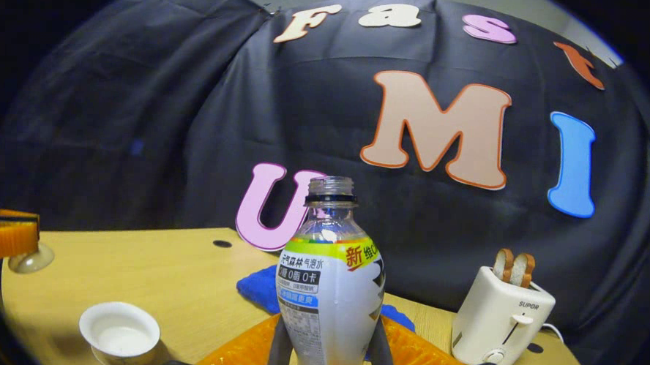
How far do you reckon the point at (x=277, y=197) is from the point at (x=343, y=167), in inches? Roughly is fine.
They're about 10 in apart.
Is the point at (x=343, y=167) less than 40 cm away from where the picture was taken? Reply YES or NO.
NO
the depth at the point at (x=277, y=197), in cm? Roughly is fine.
78 cm.
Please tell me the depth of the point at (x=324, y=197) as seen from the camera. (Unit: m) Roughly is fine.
Maybe 0.12 m.
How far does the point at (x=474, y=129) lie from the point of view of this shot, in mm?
It's 487 mm away.
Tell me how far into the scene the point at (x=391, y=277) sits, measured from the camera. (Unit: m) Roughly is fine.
It's 0.56 m away.
